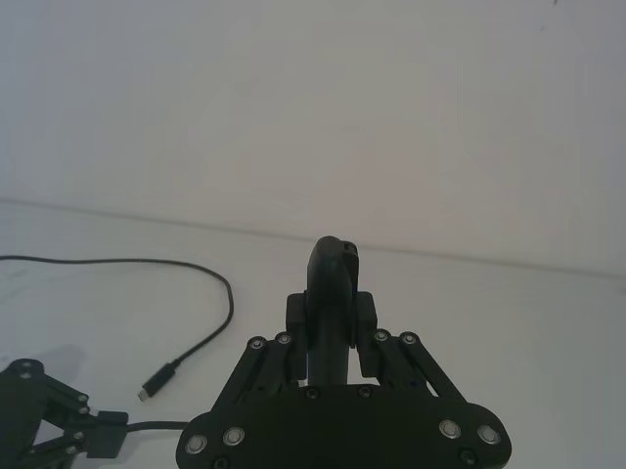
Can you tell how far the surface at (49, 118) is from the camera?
60.6 cm
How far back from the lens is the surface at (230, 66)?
50.0 cm
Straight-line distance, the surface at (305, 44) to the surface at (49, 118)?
43.7 cm
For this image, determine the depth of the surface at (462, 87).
44.8 cm
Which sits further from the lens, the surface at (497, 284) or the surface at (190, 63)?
the surface at (190, 63)
